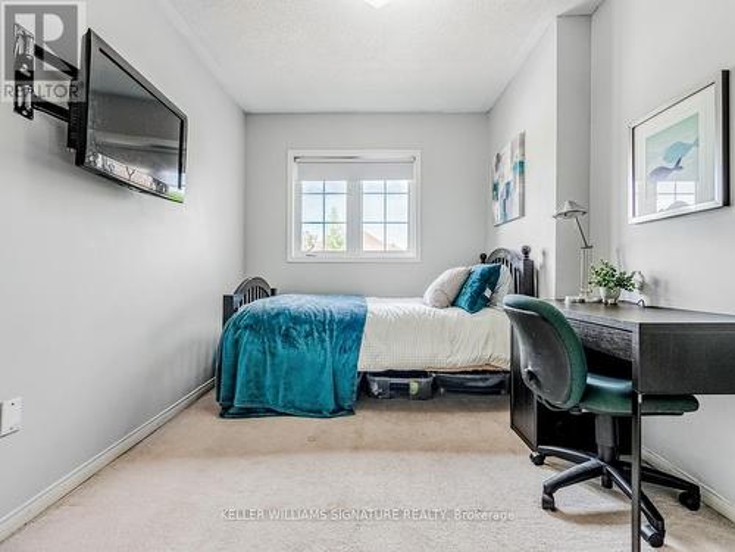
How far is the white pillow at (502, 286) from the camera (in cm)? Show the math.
Edge pixels: (505, 265), (492, 306)
True span ≈ 33.6 cm
Span in the image = √((505 - 492)² + (306 - 265)²) = 43 px
Focal length ≈ 430 px
Distance = focal length × true span / span in the image = 430 × 33.6 / 43 = 336.0 cm
